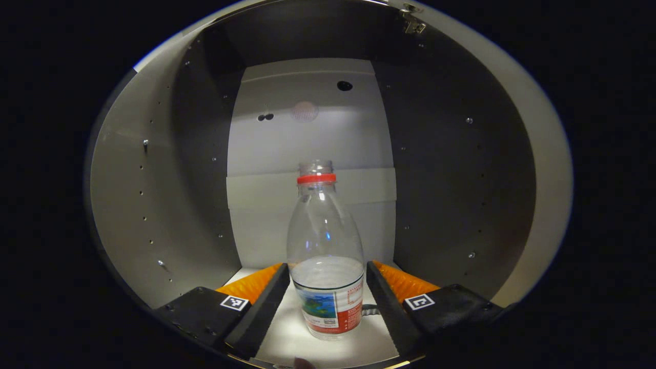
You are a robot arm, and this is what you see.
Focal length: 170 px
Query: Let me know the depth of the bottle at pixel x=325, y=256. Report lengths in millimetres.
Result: Depth: 113 mm.
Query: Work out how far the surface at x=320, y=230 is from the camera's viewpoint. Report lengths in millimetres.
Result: The camera is 120 mm from the surface at x=320, y=230.
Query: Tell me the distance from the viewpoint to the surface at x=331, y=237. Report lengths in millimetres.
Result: Looks like 118 mm.
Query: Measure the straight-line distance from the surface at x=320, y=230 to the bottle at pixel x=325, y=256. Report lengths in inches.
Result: approx 0.9 in
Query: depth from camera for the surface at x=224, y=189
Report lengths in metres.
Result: 0.292 m.
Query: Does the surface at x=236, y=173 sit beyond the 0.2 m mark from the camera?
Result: Yes
